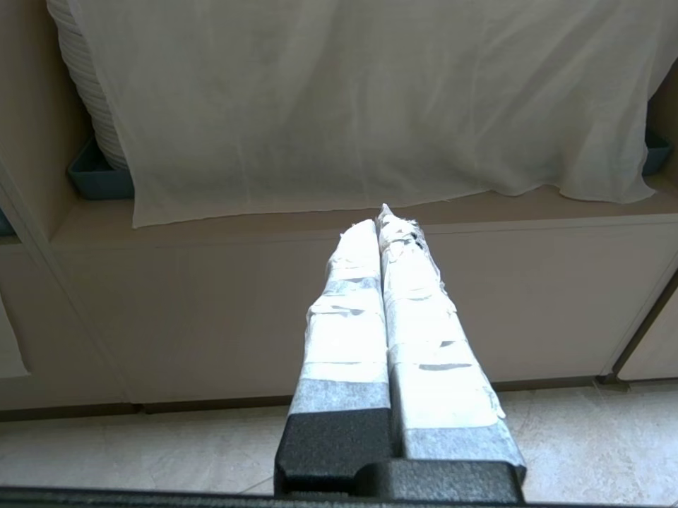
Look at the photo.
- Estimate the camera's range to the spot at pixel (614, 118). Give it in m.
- about 0.518 m
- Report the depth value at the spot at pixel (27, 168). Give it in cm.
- about 49.3 cm
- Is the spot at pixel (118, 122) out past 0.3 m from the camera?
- yep
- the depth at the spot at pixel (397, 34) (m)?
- about 0.480 m
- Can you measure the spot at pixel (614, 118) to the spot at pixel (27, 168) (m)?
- about 0.663 m
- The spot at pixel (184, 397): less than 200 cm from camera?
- yep
